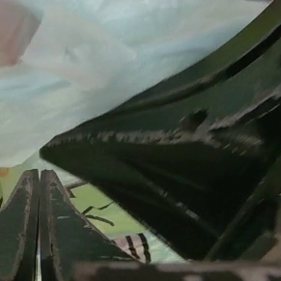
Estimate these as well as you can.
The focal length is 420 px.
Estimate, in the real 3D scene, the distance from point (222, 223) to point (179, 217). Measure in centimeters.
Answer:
1.7 cm
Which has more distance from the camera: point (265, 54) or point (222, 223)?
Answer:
Point (222, 223)
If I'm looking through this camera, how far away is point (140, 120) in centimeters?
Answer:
14.6 cm
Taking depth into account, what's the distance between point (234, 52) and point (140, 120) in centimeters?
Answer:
3.6 cm
